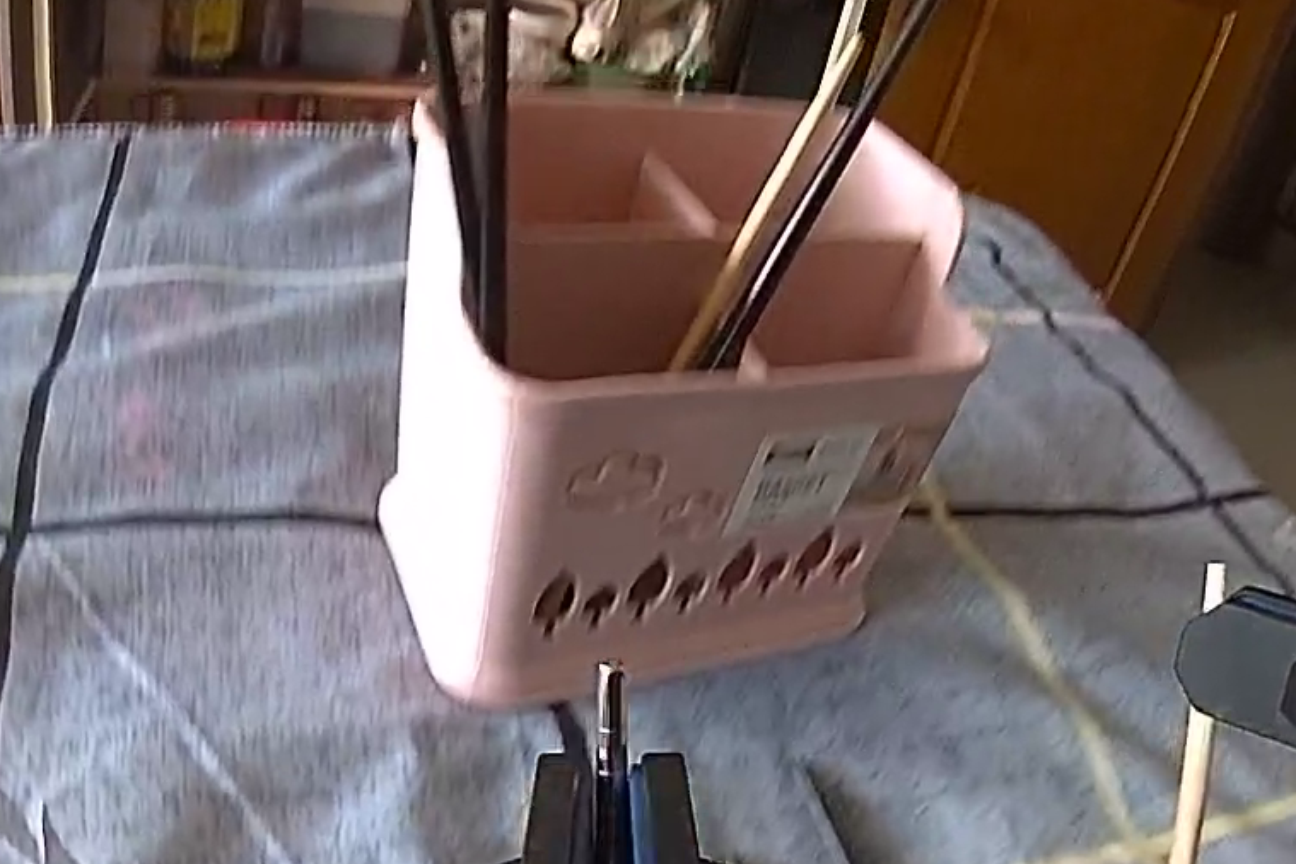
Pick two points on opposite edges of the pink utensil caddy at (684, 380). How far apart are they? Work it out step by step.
Physical size ≈ 17.1 cm
Endpoints: (673, 674), (696, 99)
Size in pixels = sqrt((696 - 673)^2 + (674 - 99)^2) = 575 px
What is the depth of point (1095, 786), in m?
0.31
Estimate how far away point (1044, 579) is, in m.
0.38
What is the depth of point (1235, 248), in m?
2.90
